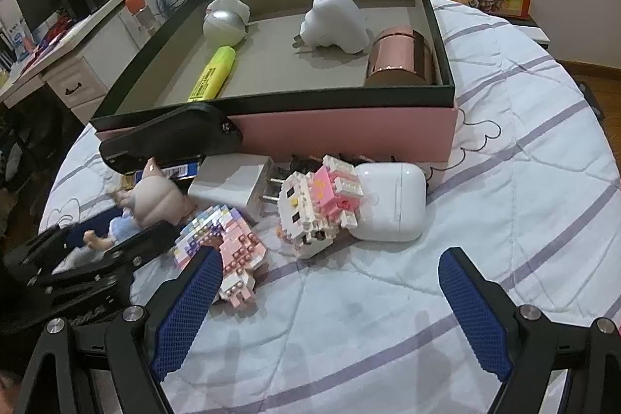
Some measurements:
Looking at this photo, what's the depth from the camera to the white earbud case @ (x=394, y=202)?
15.2 cm
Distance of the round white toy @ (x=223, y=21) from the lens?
27.5 cm
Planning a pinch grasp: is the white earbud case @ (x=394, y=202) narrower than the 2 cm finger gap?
No
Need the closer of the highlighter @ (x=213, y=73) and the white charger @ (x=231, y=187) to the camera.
The white charger
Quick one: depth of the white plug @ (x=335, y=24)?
23.2 cm
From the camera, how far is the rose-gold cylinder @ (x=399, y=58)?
17.9 cm
